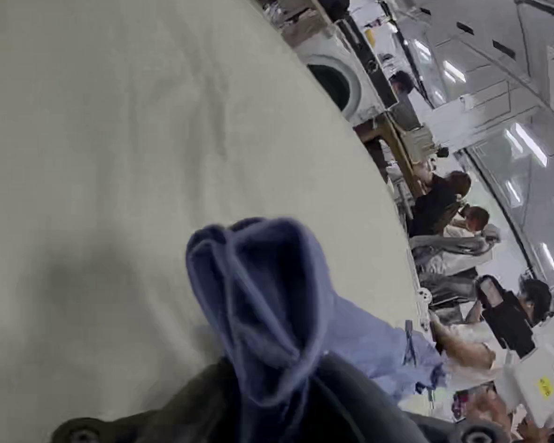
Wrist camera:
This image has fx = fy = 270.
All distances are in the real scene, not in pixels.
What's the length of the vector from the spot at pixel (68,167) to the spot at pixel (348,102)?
1.453 m

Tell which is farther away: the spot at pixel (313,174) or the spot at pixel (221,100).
the spot at pixel (313,174)

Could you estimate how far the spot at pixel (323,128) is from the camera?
0.615 m

